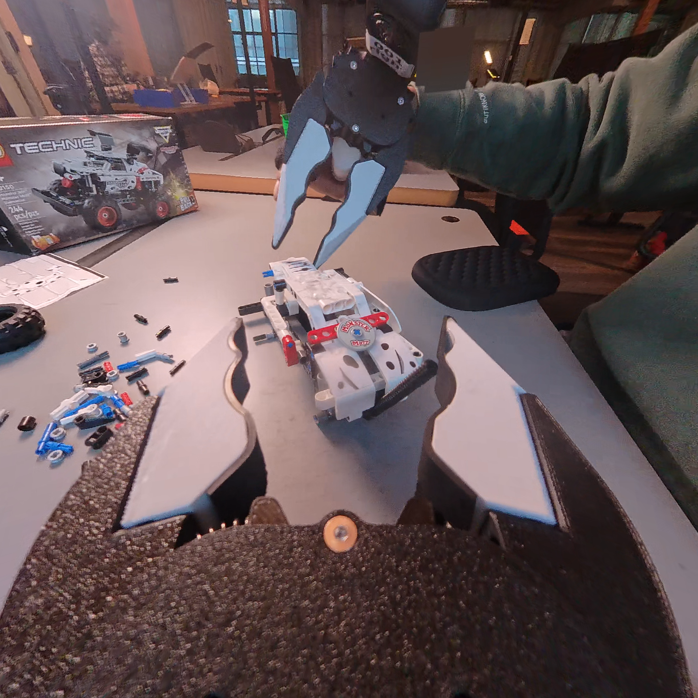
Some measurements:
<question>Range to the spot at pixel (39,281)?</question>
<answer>34.7 centimetres</answer>
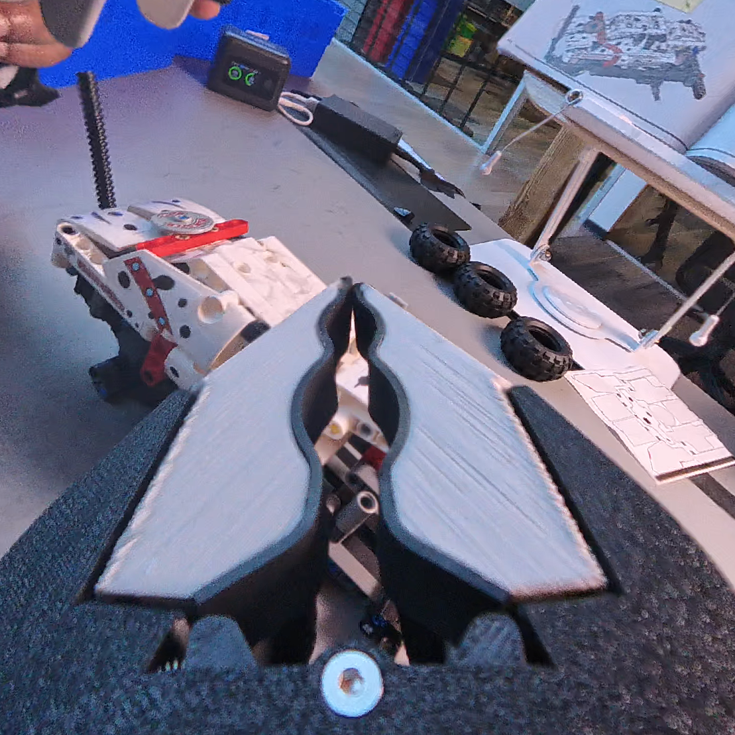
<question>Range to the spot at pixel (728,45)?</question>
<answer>38.7 centimetres</answer>
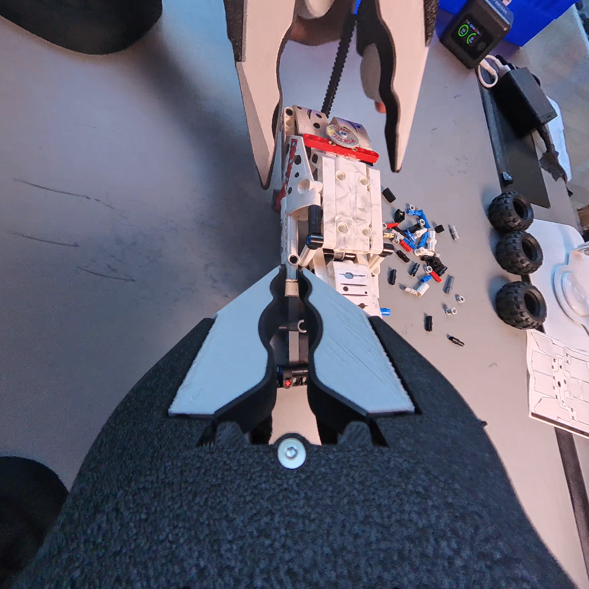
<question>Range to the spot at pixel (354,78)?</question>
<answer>30.6 centimetres</answer>
